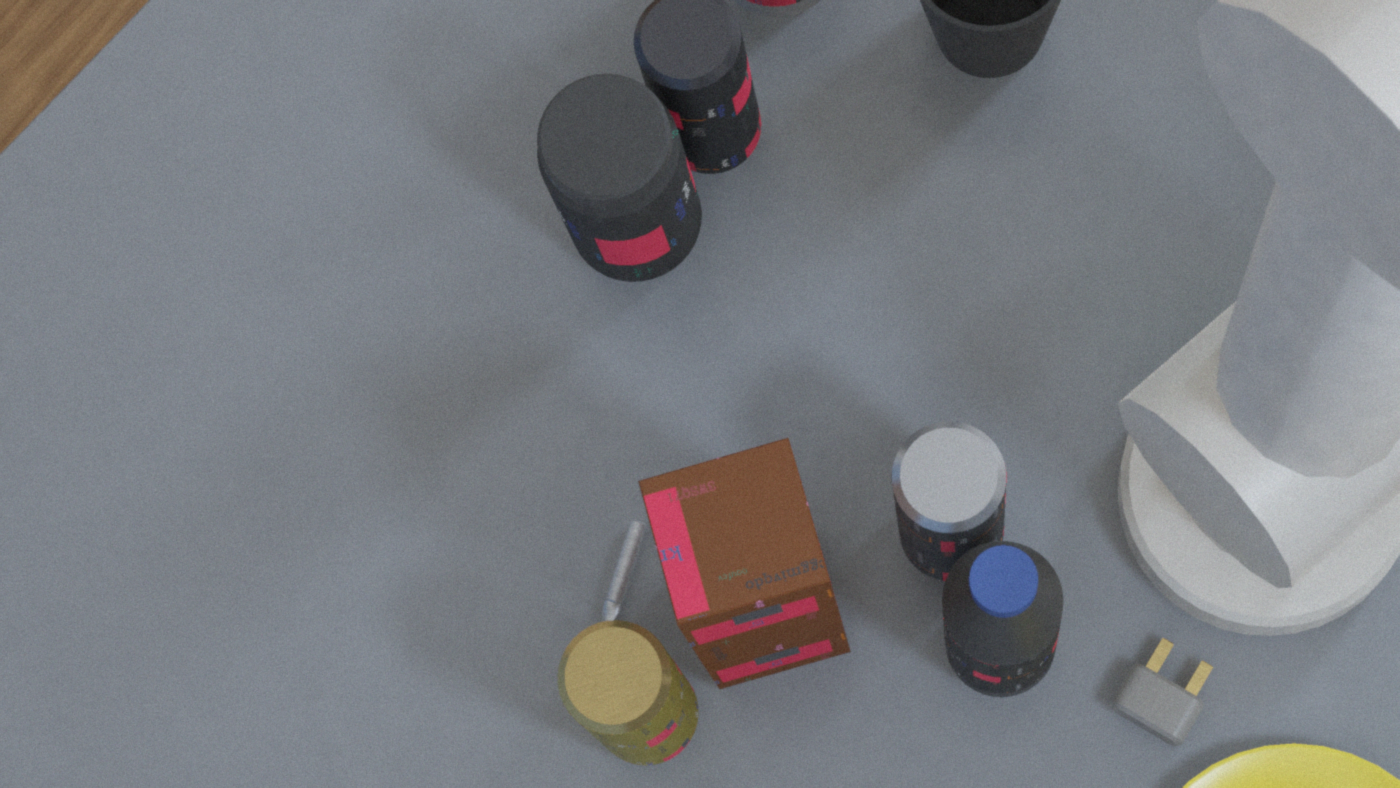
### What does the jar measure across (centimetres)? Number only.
7

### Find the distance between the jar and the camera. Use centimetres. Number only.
130

